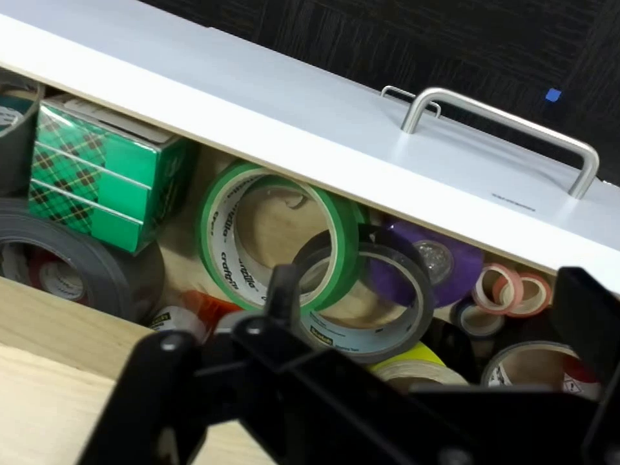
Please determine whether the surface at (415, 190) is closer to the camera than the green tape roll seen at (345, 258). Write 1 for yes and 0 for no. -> 1
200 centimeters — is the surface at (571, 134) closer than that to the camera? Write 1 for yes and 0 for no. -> 1
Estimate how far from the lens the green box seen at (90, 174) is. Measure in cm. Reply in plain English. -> The green box seen at (90, 174) sits 26.6 centimeters from the camera.
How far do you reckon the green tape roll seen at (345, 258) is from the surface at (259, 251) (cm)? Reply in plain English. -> The 3D distance between the green tape roll seen at (345, 258) and the surface at (259, 251) comes to 10.9 centimeters.
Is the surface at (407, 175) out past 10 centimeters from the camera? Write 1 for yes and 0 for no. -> 1
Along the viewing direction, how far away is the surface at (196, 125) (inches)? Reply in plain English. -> The surface at (196, 125) is at a depth of 8.1 inches.
